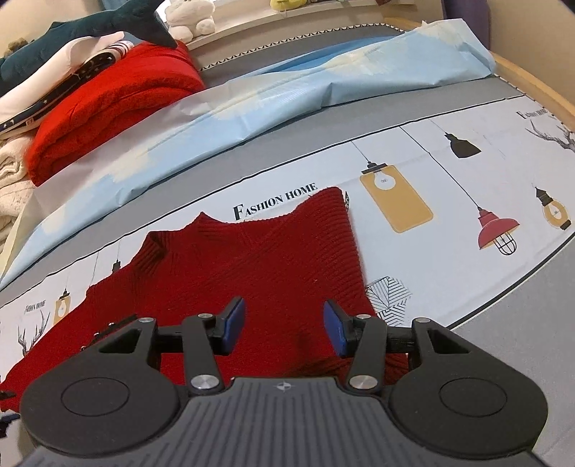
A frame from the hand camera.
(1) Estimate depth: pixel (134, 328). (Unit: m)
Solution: Approx. 0.081 meters
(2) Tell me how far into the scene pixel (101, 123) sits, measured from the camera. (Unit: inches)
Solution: Approx. 19.9 inches
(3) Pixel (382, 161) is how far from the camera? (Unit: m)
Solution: Approx. 0.375 meters
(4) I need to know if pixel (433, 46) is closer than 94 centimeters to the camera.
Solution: Yes
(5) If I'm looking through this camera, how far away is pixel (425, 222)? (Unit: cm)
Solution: Approx. 29.8 centimeters
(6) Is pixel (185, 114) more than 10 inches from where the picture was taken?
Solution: Yes
